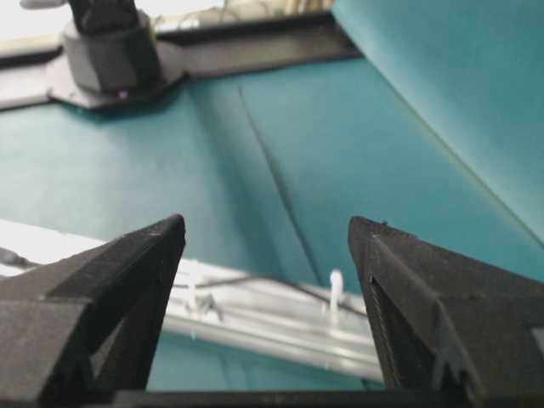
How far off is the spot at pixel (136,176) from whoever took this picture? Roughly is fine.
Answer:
64 cm
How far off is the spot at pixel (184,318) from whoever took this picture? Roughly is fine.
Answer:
46 cm
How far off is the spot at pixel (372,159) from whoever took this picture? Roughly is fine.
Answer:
65 cm
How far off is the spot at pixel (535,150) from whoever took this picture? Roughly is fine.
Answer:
54 cm
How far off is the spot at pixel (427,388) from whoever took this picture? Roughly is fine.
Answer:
11 cm
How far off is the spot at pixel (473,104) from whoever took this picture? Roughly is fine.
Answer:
62 cm
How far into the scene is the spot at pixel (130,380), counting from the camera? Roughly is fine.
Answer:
13 cm
